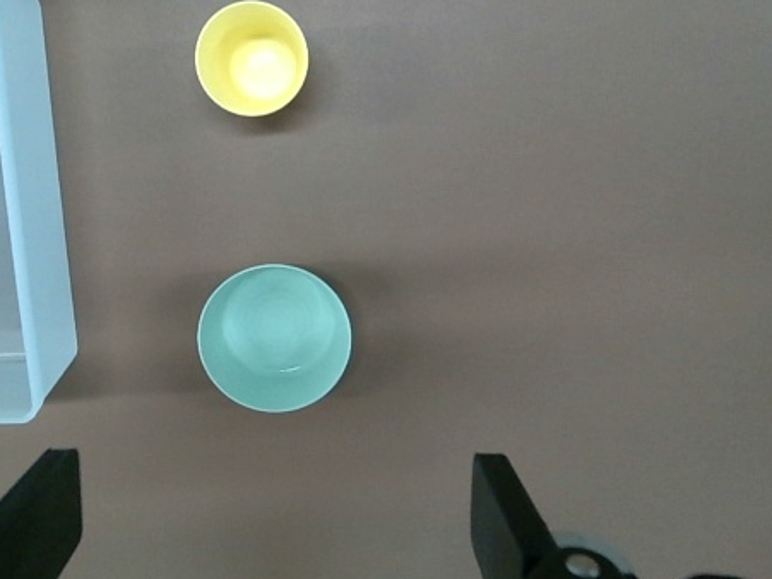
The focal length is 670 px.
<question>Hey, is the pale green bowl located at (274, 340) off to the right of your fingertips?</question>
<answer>no</answer>
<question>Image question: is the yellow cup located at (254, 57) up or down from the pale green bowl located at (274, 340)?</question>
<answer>up</answer>
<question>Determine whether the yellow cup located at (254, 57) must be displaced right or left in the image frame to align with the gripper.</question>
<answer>right</answer>
